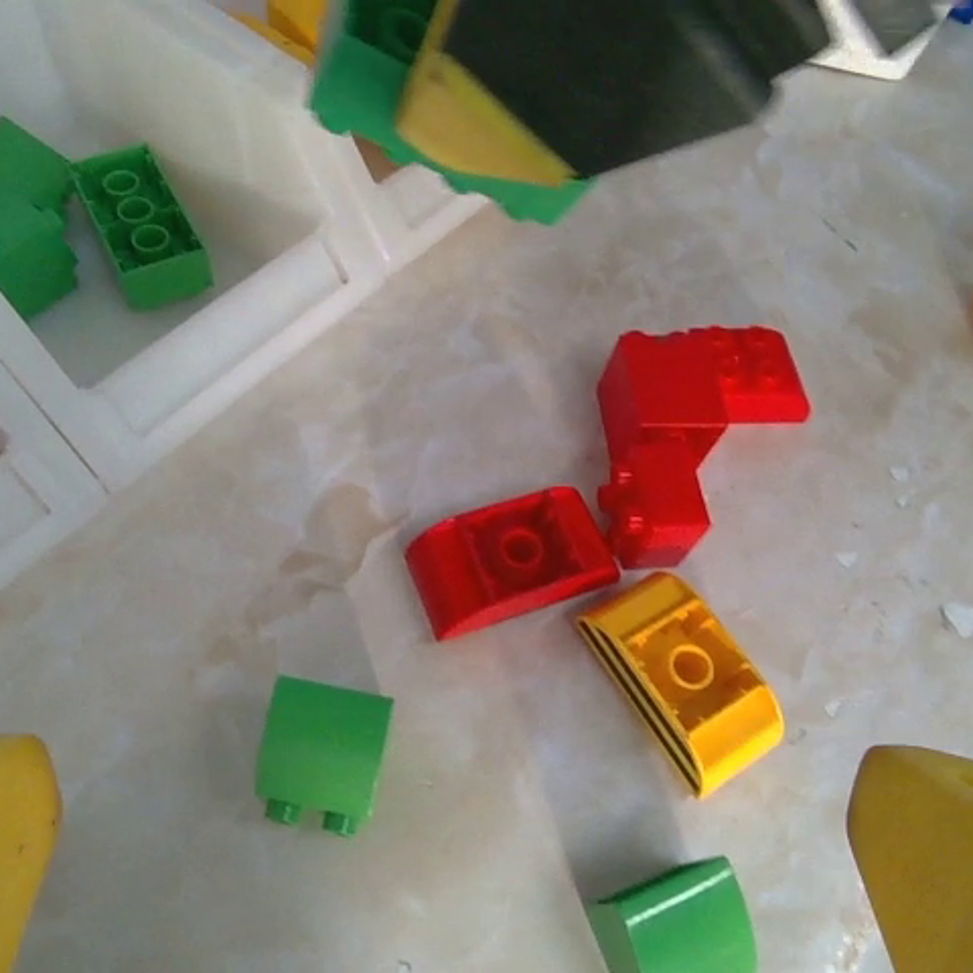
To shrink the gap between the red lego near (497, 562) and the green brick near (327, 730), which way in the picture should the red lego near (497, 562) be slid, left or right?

left

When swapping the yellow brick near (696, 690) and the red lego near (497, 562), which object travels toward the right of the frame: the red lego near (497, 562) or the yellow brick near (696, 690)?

the red lego

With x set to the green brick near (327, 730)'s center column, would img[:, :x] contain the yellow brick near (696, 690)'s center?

no

